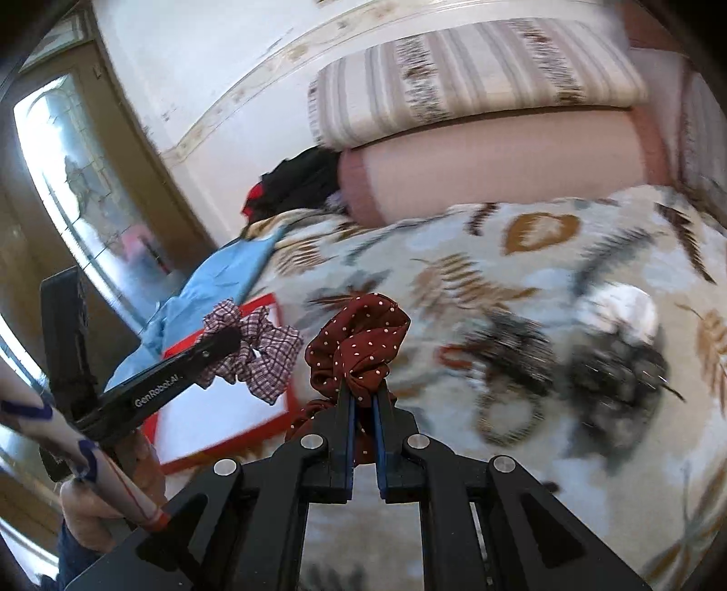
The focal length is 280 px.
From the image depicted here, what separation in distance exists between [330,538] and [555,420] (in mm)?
208

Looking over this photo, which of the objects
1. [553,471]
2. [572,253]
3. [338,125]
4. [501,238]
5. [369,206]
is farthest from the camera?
[369,206]

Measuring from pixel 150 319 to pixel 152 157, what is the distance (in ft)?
2.483

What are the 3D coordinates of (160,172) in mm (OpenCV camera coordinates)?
(-922, -656, 930)

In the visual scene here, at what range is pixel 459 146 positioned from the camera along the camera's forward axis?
0.452 m

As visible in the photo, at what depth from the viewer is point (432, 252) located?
42.0 centimetres

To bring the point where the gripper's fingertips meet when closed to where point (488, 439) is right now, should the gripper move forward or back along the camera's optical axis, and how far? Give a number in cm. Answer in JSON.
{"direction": "forward", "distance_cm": 6.6}

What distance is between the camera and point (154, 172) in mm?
911

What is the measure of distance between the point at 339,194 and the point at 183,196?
35.34 inches

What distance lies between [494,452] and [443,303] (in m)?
0.191

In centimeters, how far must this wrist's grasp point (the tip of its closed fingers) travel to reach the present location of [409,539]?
13.9

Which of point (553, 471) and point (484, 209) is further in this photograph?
point (484, 209)

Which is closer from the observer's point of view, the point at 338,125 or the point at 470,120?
the point at 470,120

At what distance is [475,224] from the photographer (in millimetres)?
436

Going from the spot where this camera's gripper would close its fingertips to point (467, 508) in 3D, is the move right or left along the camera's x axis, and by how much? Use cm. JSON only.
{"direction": "right", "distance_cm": 2.3}

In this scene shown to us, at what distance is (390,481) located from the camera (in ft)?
0.204

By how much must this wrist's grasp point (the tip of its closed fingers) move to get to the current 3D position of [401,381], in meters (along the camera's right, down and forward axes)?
(0.042, 0.032, 0.146)

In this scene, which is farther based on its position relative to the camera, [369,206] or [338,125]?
[369,206]

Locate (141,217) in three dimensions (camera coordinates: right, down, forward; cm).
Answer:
(-95.1, -42.5, 89.8)

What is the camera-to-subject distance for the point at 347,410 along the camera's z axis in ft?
0.301

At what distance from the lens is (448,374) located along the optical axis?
259 mm

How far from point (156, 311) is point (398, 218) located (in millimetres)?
1066

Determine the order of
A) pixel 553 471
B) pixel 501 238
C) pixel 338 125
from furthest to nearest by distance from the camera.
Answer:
pixel 338 125, pixel 501 238, pixel 553 471

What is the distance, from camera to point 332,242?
60.8 centimetres

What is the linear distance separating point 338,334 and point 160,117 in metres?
1.532

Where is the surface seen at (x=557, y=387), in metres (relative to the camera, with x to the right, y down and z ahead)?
(0.175, 0.064, 0.195)

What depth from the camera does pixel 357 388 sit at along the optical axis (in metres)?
0.104
